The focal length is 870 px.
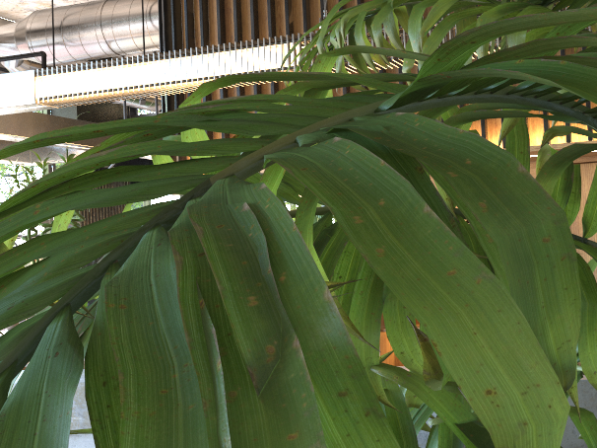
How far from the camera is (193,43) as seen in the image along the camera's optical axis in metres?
4.88

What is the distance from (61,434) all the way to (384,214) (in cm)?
15

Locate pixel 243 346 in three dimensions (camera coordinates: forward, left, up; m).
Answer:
(0.31, 0.02, -0.04)

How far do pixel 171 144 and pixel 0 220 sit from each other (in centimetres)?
11

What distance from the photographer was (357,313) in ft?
3.34

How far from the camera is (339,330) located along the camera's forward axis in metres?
0.30

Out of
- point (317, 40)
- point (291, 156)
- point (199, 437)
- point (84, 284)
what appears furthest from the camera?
point (317, 40)

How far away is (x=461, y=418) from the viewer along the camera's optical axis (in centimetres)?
96

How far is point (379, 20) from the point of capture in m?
1.76

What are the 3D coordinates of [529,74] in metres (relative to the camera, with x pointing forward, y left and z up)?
(0.48, -0.13, 0.08)

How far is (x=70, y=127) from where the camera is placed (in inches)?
24.5

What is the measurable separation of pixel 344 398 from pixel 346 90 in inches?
165

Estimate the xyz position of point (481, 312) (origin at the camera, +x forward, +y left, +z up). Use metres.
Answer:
(0.31, -0.07, -0.03)

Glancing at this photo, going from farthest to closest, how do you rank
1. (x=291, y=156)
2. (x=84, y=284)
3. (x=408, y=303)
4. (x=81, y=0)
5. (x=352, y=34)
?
(x=81, y=0), (x=352, y=34), (x=291, y=156), (x=84, y=284), (x=408, y=303)

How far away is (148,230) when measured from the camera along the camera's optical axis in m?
0.46

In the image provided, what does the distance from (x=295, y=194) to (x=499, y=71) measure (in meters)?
0.78

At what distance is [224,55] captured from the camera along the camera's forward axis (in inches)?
139

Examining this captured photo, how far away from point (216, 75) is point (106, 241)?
3155 mm

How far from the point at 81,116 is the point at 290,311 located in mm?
11073

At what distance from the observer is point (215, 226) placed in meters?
0.39

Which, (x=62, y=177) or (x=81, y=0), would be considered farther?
(x=81, y=0)

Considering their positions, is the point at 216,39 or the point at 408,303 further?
the point at 216,39

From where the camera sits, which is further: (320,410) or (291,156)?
(291,156)
